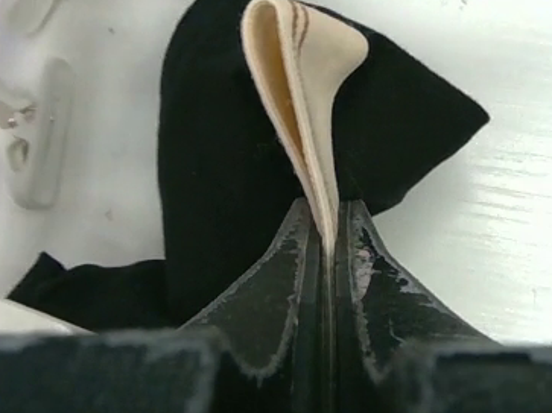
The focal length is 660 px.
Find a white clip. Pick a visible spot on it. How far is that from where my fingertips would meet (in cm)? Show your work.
Where the fingertips would meet: pixel (331, 213), depth: about 14.9 cm
White clip: pixel (32, 117), depth: about 24.3 cm
Forward = object depth - fingertip depth = 24.3 - 14.9 = 9.4 cm
Right of the fingertips: about -11.2 cm
Down from the fingertips: about -2.4 cm
Distance = sqrt(forward^2 + right^2 + down^2) = sqrt(9.4^2 + (-11.2)^2 + (-2.4)^2) = 14.8 cm
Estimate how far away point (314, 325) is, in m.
0.08
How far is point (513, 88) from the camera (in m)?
0.21
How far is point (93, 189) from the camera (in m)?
0.23
